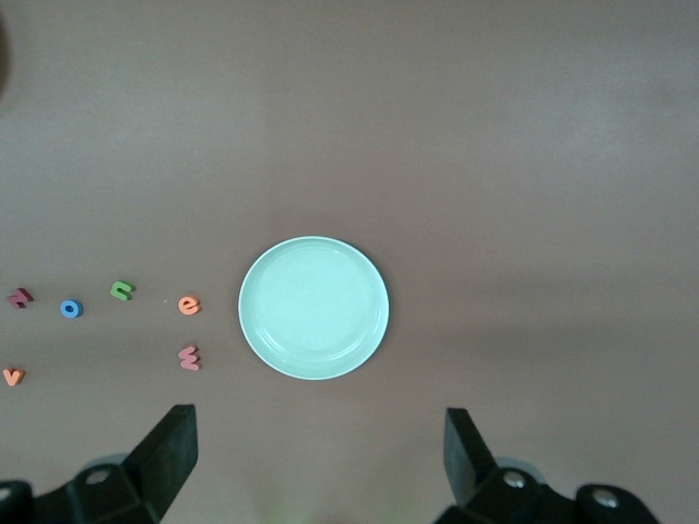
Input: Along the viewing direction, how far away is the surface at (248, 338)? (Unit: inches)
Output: 22.3 inches
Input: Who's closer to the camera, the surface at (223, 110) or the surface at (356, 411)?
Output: the surface at (223, 110)
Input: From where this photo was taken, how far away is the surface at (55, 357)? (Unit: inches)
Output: 23.7 inches
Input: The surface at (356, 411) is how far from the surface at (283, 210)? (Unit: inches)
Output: 12.1 inches
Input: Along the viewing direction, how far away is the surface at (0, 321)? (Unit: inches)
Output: 23.2 inches
